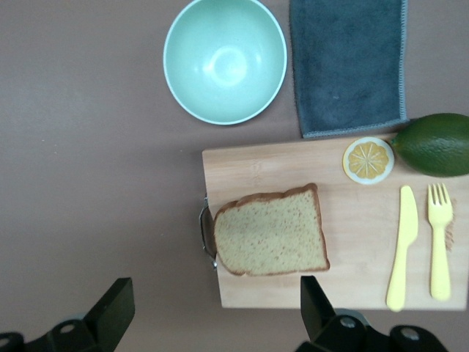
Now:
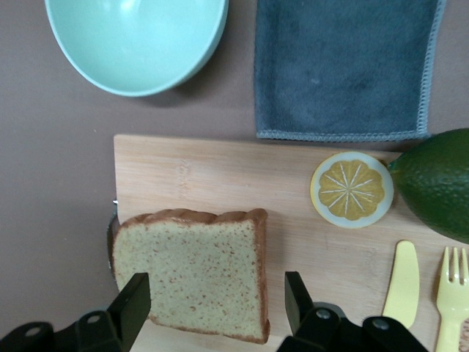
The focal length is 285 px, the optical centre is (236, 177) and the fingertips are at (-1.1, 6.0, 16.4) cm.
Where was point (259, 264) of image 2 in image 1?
[319, 217]
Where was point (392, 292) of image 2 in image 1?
[402, 219]
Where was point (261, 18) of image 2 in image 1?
[297, 63]
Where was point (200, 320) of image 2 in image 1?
[282, 265]
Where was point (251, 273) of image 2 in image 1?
[314, 224]
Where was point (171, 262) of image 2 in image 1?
[258, 229]
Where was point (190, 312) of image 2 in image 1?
[275, 260]
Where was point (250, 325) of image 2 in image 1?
[317, 260]
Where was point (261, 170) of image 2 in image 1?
[310, 158]
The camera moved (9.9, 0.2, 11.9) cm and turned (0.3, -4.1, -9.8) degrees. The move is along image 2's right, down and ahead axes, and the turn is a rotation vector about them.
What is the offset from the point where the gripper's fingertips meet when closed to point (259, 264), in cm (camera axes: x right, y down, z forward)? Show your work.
Same point in image 1: (319, 217)
Lens distortion: small
Corrected for the turn = (319, 217) rotated by (-0.3, 4.1, 9.8) degrees = (333, 235)
Disparity in x = 333 − 259 = 74 px
Pixels from centre = 333 − 236 = 97 px
Depth = (focal length × move right − pixels from centre × move ahead) ÷ disparity = (285 × 9.9 − 97 × 11.9) ÷ 74 = (2821.5 − 1154.3) ÷ 74 = 1667.2 ÷ 74 = 22.5 cm
Right of the camera = (x − centre x) × depth ÷ focal length = (259 − 236) × 22.5 ÷ 285 = 1.8 cm
Down from the camera = (y − centre y) × depth ÷ focal length = (264 − 177) × 22.5 ÷ 285 = 6.9 cm
Offset = (right, down, depth) − fingertips = (1.8, 6.9, 22.5) − (-1.1, 6.0, 16.4) = (2.9, 0.9, 6.1) cm
Is that point where the fingertips would close? no
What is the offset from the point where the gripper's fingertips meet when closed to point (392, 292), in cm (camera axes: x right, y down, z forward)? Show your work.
Same point in image 1: (402, 219)
Lens distortion: small
Corrected for the turn = (402, 219) rotated by (-0.3, 4.1, 9.8) degrees = (420, 253)
Disparity in y = 253 − 292 = -39 px
Pixels from centre = 253 − 177 = 76 px
Depth = (focal length × move down − pixels from centre × move ahead) ÷ disparity = (285 × 0.2 − 76 × 11.9) ÷ (-39) = (57 − 904.4) ÷ (-39) = -847.4 ÷ (-39) = 21.7 cm
Right of the camera ≈ 12.1 cm
Down from the camera ≈ 8.9 cm
Offset = (right, down, depth) − fingertips = (12.1, 8.9, 21.7) − (-1.1, 6.0, 16.4) = (13.2, 2.9, 5.3) cm
Is that point where the fingertips would close? no
